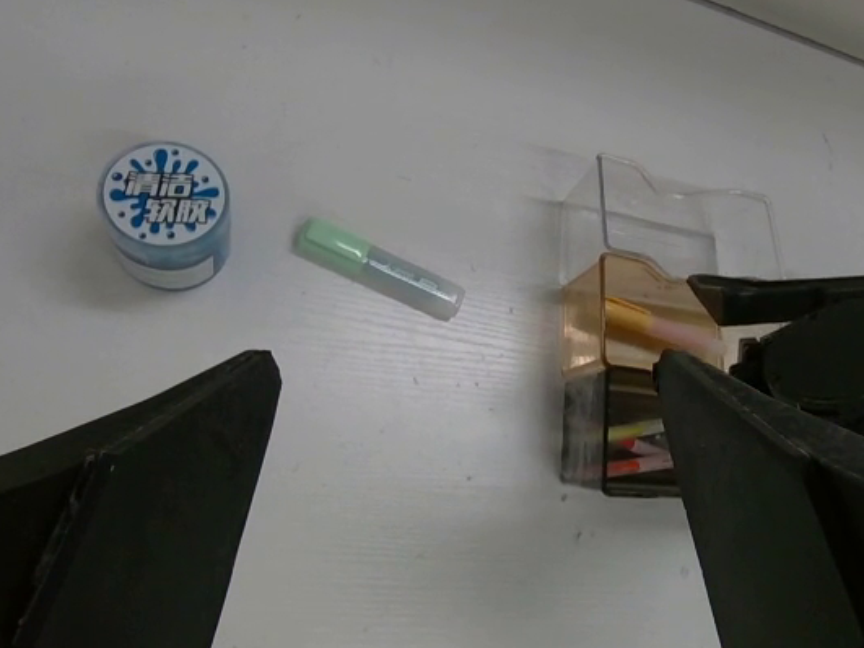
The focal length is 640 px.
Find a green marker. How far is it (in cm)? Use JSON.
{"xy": [376, 269], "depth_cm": 42.4}
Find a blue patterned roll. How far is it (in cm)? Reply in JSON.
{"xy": [165, 212], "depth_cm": 32.8}
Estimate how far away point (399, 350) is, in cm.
42.6
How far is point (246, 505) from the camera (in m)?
0.132
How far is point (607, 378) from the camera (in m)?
0.400
